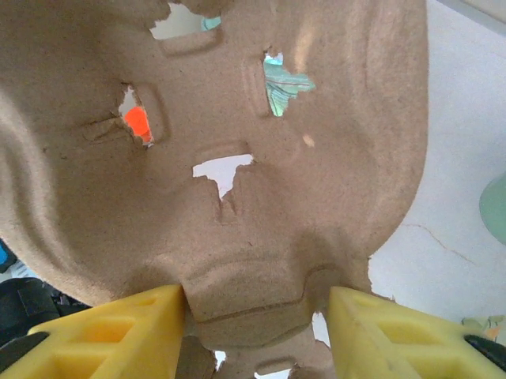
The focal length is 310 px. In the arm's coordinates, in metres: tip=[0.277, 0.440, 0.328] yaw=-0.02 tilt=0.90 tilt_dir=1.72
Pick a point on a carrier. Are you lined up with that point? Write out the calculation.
Carrier: pixel (237, 118)
Going straight down, the gripper lands at: (255, 300)
Error right in the image ≈ -0.001 m
Error up in the image ≈ 0.050 m
Image right, in the arm's axes = (cos(yaw), sin(yaw)) = (cos(-0.02), sin(-0.02)) = (1.000, -0.020)
Image up, in the arm's axes = (-sin(yaw), cos(yaw)) = (0.020, 1.000)
Move = error right × image right + error up × image up = -0.001 × (1.000, -0.020) + 0.050 × (0.020, 1.000) = (0.000, 0.050) m
Target = tip + move = (0.277, 0.440) + (0.000, 0.050) = (0.277, 0.490) m
Length of the move = √(0.000² + 0.050²) = 0.050 m
Lined up (within 0.02 m)? 0.050 ≥ 0.02, so no
